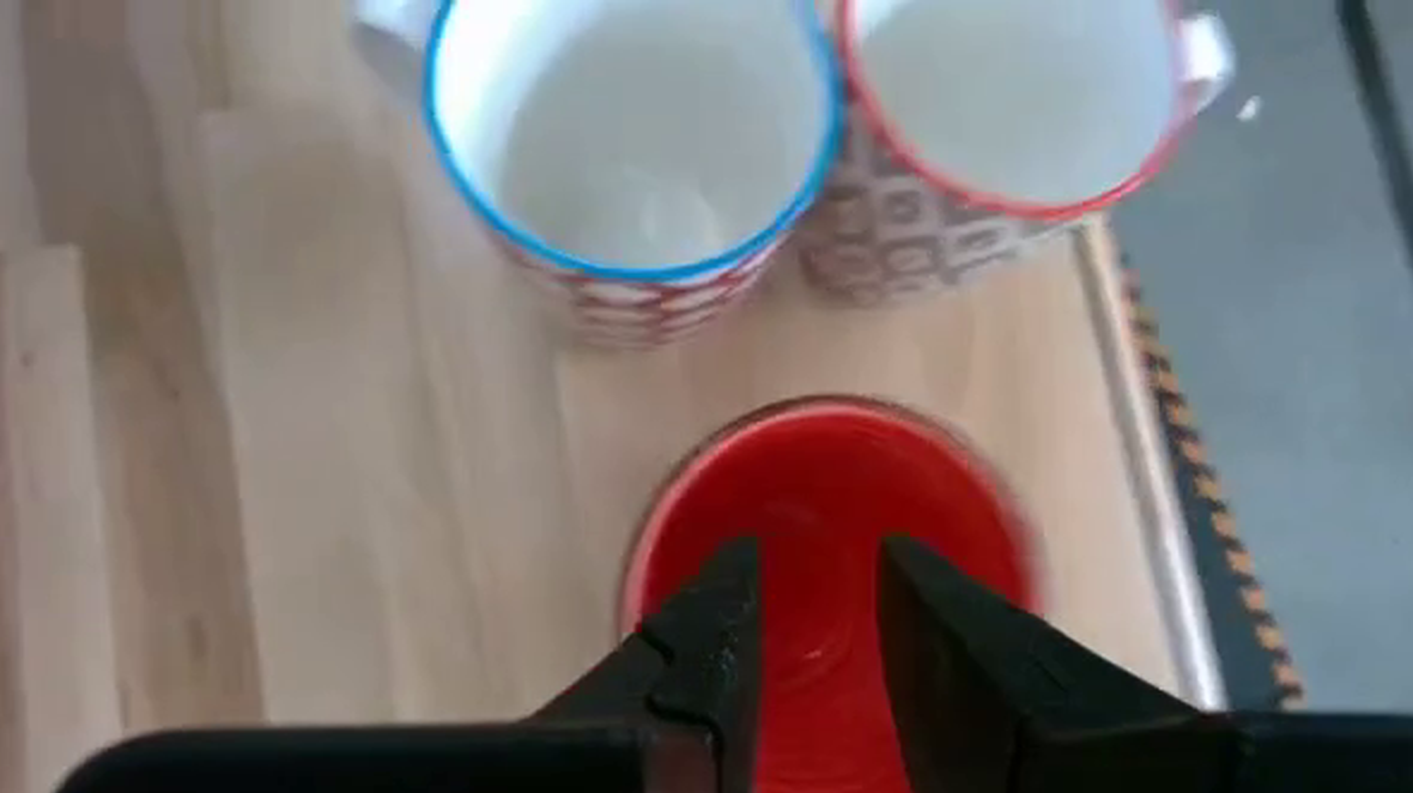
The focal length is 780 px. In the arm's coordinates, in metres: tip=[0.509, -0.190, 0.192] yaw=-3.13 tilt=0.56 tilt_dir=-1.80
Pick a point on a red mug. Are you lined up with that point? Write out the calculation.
Red mug: at (829, 470)
Where the gripper would land: (706, 577)
Offset right in the image ~ 0.015 m
Offset up in the image ~ 0.023 m
Image right, in the arm's axes = (cos(yaw), sin(yaw)) = (cos(-3.13), sin(-3.13)) = (-1.000, -0.012)
Image up, in the arm's axes = (-sin(yaw), cos(yaw)) = (0.012, -1.000)
Move = offset right * image right + offset up * image up = 0.015 * (-1.000, -0.012) + 0.023 * (0.012, -1.000) = (-0.015, -0.023) m
Target = tip + move = (0.509, -0.190) + (-0.015, -0.023) = (0.494, -0.213) m
Length of the move = sqrt((-0.015)**2 + (-0.023)**2) = 0.027 m
Lined up (within 0.02 m)? 0.027 >= 0.02, so no
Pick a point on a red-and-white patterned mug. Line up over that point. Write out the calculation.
Red-and-white patterned mug: at (1028, 99)
Where the gripper would land: (706, 577)
Offset right in the image ~ 0.062 m
Offset up in the image ~ 0.111 m
Image right, in the arm's axes = (cos(yaw), sin(yaw)) = (cos(-3.13), sin(-3.13)) = (-1.000, -0.012)
Image up, in the arm's axes = (-sin(yaw), cos(yaw)) = (0.012, -1.000)
Move = offset right * image right + offset up * image up = 0.062 * (-1.000, -0.012) + 0.111 * (0.012, -1.000) = (-0.061, -0.112) m
Target = tip + move = (0.509, -0.190) + (-0.061, -0.112) = (0.448, -0.302) m
Length of the move = sqrt((-0.061)**2 + (-0.112)**2) = 0.128 m
Lined up to begin with (within 0.02 m)? 0.128 >= 0.02, so no
